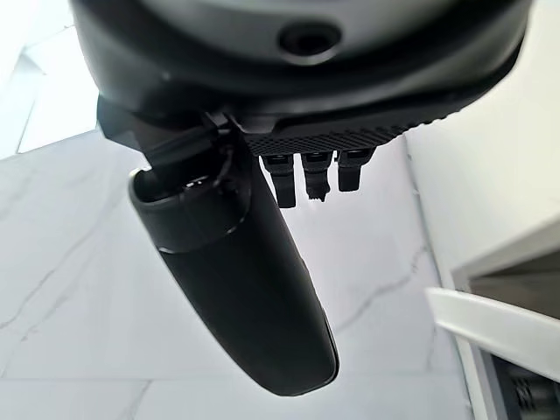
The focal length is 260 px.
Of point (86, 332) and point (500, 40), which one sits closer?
point (500, 40)

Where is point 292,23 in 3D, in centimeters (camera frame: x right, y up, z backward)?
(0.2, 3.3, -4.5)

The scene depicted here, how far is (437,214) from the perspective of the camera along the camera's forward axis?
0.45 meters

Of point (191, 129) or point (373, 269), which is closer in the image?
point (191, 129)

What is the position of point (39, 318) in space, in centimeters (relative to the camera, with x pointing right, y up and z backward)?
(-71.8, -29.6, -79.3)

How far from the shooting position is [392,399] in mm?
488

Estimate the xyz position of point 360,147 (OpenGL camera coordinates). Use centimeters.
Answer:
(2.7, 2.4, -8.8)

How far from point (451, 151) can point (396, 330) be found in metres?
0.35

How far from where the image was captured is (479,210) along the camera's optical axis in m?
0.31

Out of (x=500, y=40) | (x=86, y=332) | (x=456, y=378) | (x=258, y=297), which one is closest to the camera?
(x=500, y=40)

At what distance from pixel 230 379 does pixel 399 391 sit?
33.1cm

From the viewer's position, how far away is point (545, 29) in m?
0.17

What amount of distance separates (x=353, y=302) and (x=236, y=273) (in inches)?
21.25

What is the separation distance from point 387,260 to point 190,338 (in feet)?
1.54

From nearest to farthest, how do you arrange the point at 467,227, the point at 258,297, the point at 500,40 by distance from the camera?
the point at 500,40
the point at 258,297
the point at 467,227

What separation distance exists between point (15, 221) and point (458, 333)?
4.657 ft

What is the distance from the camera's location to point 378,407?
1.610 feet

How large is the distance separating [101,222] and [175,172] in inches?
36.45

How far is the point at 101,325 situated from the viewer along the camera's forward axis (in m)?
0.69

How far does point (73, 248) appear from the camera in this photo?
0.84 metres

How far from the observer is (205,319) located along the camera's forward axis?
0.252 ft

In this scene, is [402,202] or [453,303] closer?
[453,303]

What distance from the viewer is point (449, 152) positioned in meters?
0.37
